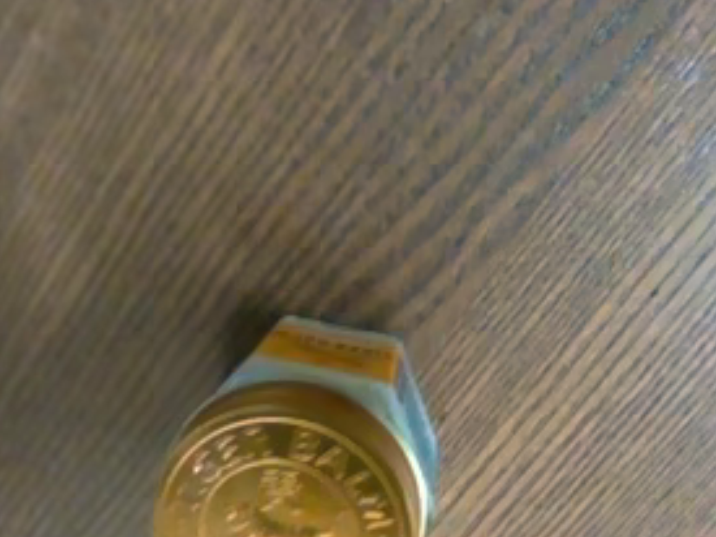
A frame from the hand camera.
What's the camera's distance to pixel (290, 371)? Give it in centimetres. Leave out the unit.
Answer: 12.7
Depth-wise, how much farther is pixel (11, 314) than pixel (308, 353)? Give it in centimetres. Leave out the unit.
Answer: 3.4
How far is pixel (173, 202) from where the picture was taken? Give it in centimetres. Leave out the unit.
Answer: 16.5
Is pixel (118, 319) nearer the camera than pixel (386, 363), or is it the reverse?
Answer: pixel (386, 363)
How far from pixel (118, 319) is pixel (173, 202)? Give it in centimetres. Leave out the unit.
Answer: 2.7
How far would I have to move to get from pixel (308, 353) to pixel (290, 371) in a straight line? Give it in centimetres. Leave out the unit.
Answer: 1.2
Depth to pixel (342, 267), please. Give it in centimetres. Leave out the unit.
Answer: 16.5
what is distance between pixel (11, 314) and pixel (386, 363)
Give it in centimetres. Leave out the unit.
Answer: 8.3
